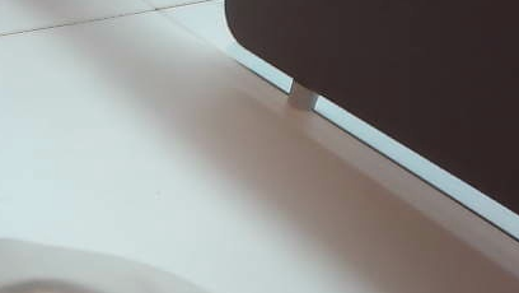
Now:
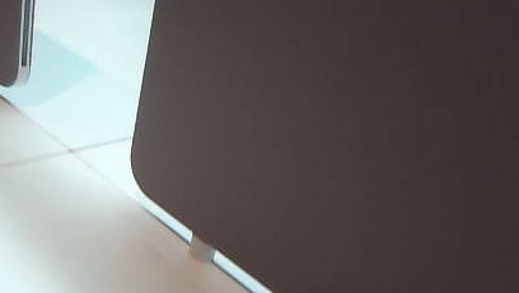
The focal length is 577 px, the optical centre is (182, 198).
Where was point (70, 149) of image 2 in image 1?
[156, 7]
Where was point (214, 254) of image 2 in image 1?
[316, 102]
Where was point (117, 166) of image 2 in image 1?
[205, 23]
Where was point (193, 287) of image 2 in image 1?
[296, 132]
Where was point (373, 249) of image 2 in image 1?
[516, 64]
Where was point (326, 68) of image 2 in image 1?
out of view
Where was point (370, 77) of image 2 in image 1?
out of view
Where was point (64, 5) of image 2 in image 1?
out of view
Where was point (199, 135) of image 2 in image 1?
out of view
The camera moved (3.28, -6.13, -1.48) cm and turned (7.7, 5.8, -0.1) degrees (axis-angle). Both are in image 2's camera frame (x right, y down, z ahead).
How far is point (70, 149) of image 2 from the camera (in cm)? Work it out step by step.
In image 1: (156, 7)
Lens distortion: small
Corrected for the turn = (156, 7) rotated by (-7.7, -5.8, 0.1) degrees = (99, 88)
Shift in y = 88 - 149 = -61 px
Pixels from centre = 88 - 198 = -110 px
Depth = (focal length * move down - pixels from centre * move ahead) / shift = (577 * (-6.13) - (-110) * (-1.48)) / (-61) = (-3537.01 - 162.8) / (-61) = -3699.81 / (-61) = 60.7 cm
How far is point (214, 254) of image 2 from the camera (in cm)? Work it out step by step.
In image 1: (316, 102)
Lens distortion: small
Corrected for the turn = (316, 102) rotated by (-7.7, -5.8, 0.1) degrees = (254, 182)
Shift in y = 182 - 254 = -72 px
Pixels from centre = 182 - 198 = -16 px
Depth = (focal length * move down - pixels from centre * move ahead) / shift = (577 * (-6.13) - (-16) * (-1.48)) / (-72) = (-3537.01 - 23.68) / (-72) = -3560.69 / (-72) = 49.5 cm
